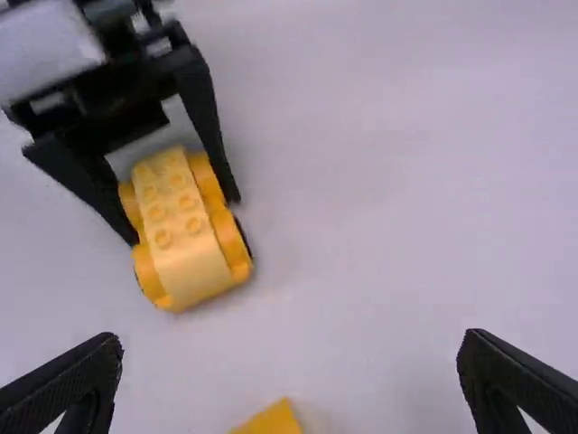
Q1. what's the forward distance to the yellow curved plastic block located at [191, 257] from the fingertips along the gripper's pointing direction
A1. 2.9 inches.

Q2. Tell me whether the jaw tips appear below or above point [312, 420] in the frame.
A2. Above.

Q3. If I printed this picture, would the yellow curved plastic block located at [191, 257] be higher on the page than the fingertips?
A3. Yes.

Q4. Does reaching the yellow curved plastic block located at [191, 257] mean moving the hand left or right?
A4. Left.

